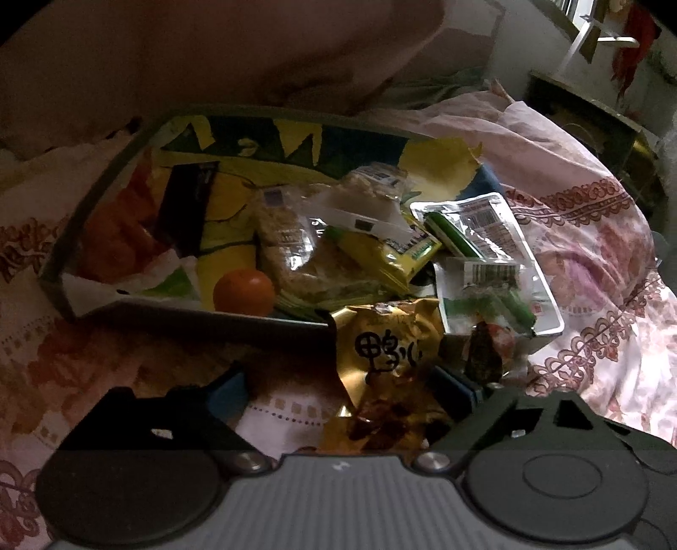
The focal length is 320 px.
Q: So how far away from us is the spot at pixel [264, 89] in this picture (millimeters)?
A: 433 millimeters
Q: So how far away from us is the spot at pixel [386, 182] in this picture (millimeters)?
A: 183 millimeters
Q: So how far away from us is the spot at pixel [556, 206] in this picture (millimeters)?
A: 337 millimeters
Q: So how far away from us is the spot at pixel [134, 377] in this picture (millimeters)?
A: 132 millimeters
Q: So how far away from us is the spot at pixel [206, 74] in this picture (millimeters)?
A: 369 millimeters
